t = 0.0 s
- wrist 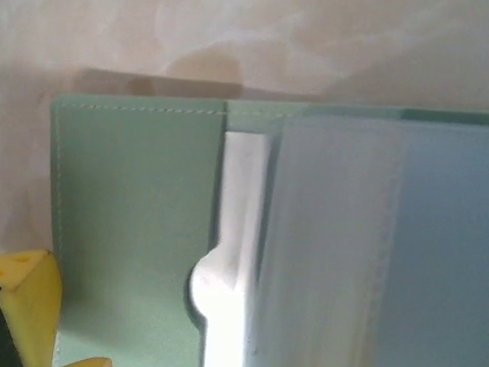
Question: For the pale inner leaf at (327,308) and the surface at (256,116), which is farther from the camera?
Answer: surface at (256,116)

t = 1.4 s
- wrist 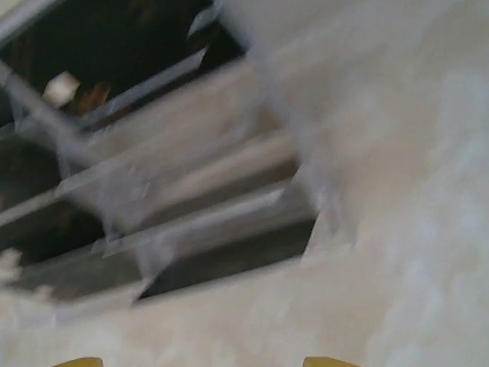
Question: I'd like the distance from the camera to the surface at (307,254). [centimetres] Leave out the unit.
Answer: 22.6

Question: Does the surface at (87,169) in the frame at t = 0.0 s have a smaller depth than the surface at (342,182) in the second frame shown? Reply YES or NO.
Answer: YES

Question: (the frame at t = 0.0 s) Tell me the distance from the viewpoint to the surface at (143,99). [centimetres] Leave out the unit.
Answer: 13.2

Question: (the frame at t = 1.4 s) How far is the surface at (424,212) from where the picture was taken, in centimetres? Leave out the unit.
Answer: 20.7

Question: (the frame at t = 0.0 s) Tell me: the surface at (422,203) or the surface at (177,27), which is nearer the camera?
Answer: surface at (422,203)

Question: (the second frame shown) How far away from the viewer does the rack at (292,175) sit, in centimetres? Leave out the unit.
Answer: 23.4

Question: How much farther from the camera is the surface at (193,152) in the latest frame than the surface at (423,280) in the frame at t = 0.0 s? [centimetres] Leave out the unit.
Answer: 15.3

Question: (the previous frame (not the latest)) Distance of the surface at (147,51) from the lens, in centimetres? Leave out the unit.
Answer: 13.9

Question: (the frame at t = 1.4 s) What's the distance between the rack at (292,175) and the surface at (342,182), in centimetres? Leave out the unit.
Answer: 2.5

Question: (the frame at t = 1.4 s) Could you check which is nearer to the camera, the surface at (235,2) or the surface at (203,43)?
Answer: surface at (203,43)

